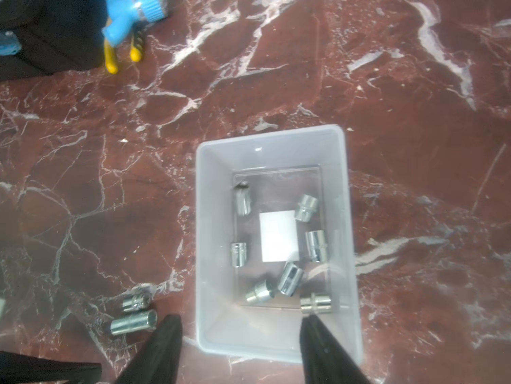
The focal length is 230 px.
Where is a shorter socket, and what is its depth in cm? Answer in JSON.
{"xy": [261, 294], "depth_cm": 22.0}
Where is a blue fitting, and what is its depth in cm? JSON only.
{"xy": [130, 9], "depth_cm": 27.2}
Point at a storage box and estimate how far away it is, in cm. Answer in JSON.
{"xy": [288, 163], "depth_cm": 22.3}
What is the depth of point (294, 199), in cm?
22.9
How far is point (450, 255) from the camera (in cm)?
19.1
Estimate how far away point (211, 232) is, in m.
0.19
